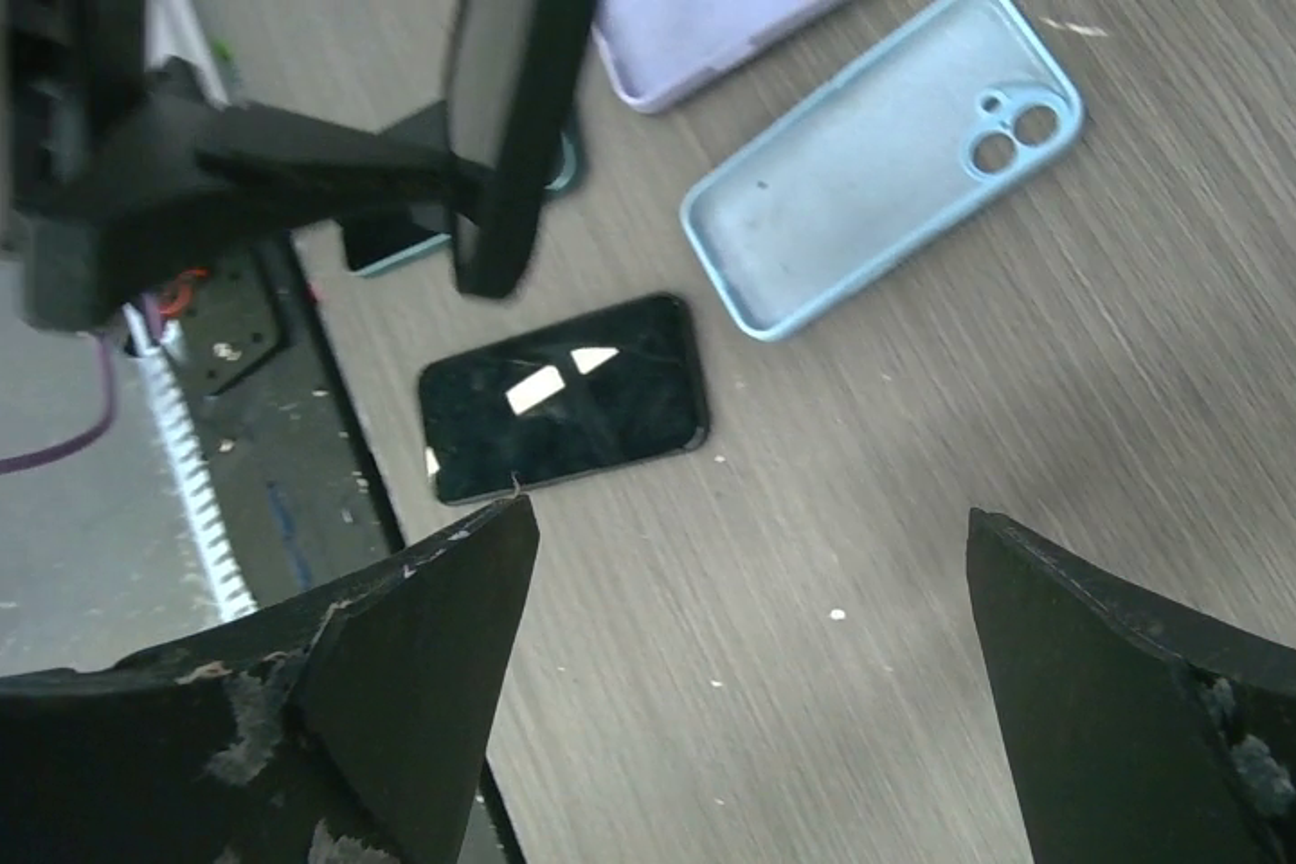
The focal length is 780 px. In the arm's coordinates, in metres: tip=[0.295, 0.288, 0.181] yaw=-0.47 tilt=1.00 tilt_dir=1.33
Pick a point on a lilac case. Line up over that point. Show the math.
Lilac case: pixel (675, 44)
Where the gripper would land: (898, 509)
Gap right in the picture ≈ -0.093 m
Gap up in the picture ≈ 0.204 m
Picture right, in the arm's axes = (cos(yaw), sin(yaw)) = (cos(-0.47), sin(-0.47)) = (0.892, -0.453)
Picture up, in the arm's axes = (-sin(yaw), cos(yaw)) = (0.453, 0.892)
Move = gap right × picture right + gap up × picture up = -0.093 × (0.892, -0.453) + 0.204 × (0.453, 0.892) = (0.009, 0.224) m
Goal = tip + move = (0.295, 0.288) + (0.009, 0.224) = (0.304, 0.512) m
Distance to move = √(0.009² + 0.224²) = 0.224 m
Lined up already (within 0.02 m)? 0.224 ≥ 0.02, so no
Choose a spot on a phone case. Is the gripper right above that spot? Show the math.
Phone case: pixel (861, 175)
Where the gripper would land: (898, 509)
Gap right in the picture ≈ -0.012 m
Gap up in the picture ≈ 0.133 m
Picture right, in the arm's axes = (cos(yaw), sin(yaw)) = (cos(-0.47), sin(-0.47)) = (0.892, -0.453)
Picture up, in the arm's axes = (-sin(yaw), cos(yaw)) = (0.453, 0.892)
Move = gap right × picture right + gap up × picture up = -0.012 × (0.892, -0.453) + 0.133 × (0.453, 0.892) = (0.050, 0.124) m
Goal = tip + move = (0.295, 0.288) + (0.050, 0.124) = (0.345, 0.412) m
Distance to move = √(0.050² + 0.124²) = 0.134 m
Lined up (within 0.02 m)? 0.134 ≥ 0.02, so no
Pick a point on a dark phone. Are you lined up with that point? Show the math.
Dark phone: pixel (564, 404)
Where the gripper would land: (898, 509)
Gap right in the picture ≈ -0.149 m
Gap up in the picture ≈ 0.046 m
Picture right, in the arm's axes = (cos(yaw), sin(yaw)) = (cos(-0.47), sin(-0.47)) = (0.892, -0.453)
Picture up, in the arm's axes = (-sin(yaw), cos(yaw)) = (0.453, 0.892)
Move = gap right × picture right + gap up × picture up = -0.149 × (0.892, -0.453) + 0.046 × (0.453, 0.892) = (-0.112, 0.109) m
Goal = tip + move = (0.295, 0.288) + (-0.112, 0.109) = (0.183, 0.397) m
Distance to move = √((-0.112)² + 0.109²) = 0.156 m
Lined up (within 0.02 m)? 0.156 ≥ 0.02, so no
